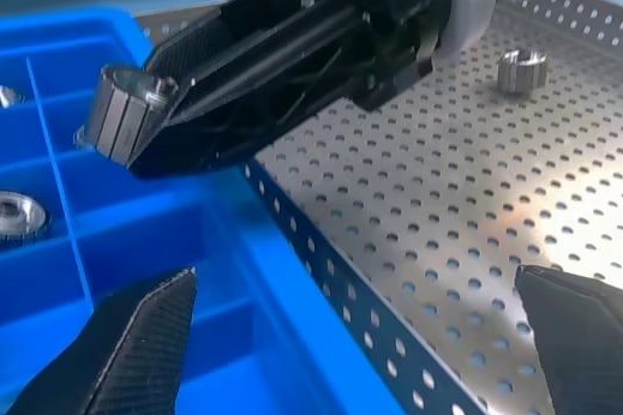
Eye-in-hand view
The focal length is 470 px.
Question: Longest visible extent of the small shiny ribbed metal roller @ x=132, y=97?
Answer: 1.1 inches

